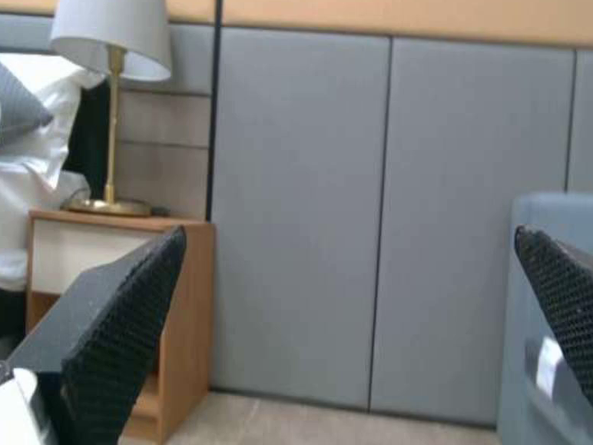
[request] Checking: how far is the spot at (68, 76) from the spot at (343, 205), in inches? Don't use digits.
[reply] thirty-five inches
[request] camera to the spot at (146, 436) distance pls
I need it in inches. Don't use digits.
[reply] forty inches
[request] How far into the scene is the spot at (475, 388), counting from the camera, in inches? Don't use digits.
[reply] forty-six inches
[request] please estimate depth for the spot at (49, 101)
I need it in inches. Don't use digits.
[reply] forty-four inches
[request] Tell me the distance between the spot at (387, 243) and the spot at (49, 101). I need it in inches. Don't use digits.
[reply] forty-one inches
